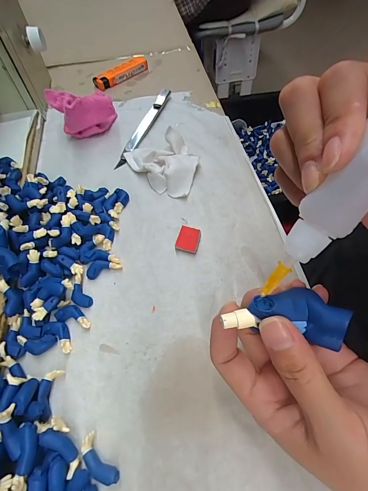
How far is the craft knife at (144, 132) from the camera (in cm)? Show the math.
Edge pixels: (168, 89), (118, 167)
Real size across the view ≈ 10.7 cm
Apparent size = √((168 - 118)² + (167 - 89)²) = 93 px
Focal length ≈ 290 px
Depth = focal length · real size / apparent size = 290 · 10.7 / 93 = 33.4 cm
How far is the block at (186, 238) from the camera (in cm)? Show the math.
Edge pixels: (191, 227), (184, 252)
Real size across the view ≈ 2.2 cm
Apparent size = √((191 - 184)² + (252 - 227)²) = 26 px
Depth = focal length · real size / apparent size = 290 · 2.2 / 26 = 24.5 cm
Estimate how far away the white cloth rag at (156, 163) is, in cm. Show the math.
Edge pixels: (146, 148), (185, 197)
Real size across the view ≈ 6.3 cm
Apparent size = √((185 - 146)² + (197 - 148)²) = 63 px
Depth = focal length · real size / apparent size = 290 · 6.3 / 63 = 29.0 cm
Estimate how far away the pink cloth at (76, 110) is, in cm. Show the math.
Edge pixels: (48, 104), (114, 108)
Real size across the view ≈ 7.5 cm
Apparent size = √((114 - 48)² + (108 - 104)²) = 66 px
Depth = focal length · real size / apparent size = 290 · 7.5 / 66 = 33.0 cm
